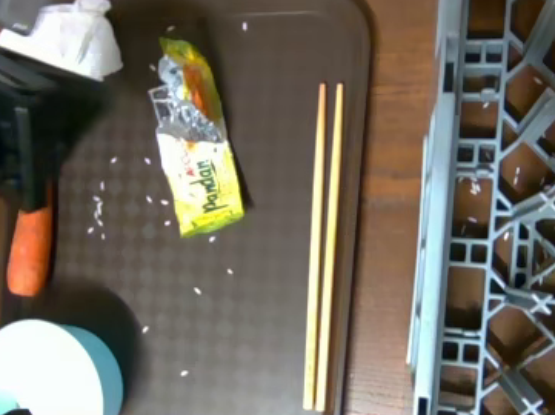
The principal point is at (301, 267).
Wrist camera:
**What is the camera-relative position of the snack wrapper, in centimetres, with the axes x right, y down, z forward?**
(-8.4, -10.3, 38.1)

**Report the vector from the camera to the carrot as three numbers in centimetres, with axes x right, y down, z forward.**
(-22.3, 0.8, 40.3)

